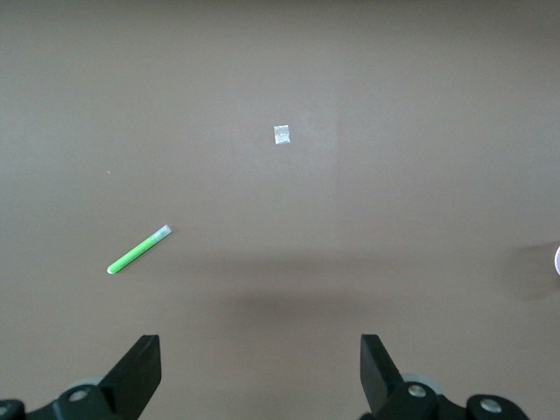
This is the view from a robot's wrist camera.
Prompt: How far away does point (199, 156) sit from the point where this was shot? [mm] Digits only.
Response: 573

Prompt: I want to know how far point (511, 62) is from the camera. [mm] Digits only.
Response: 540

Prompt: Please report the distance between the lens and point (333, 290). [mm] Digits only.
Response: 582

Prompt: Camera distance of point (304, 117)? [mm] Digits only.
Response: 560

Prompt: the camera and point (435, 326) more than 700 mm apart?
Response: No

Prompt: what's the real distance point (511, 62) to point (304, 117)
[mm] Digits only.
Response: 343

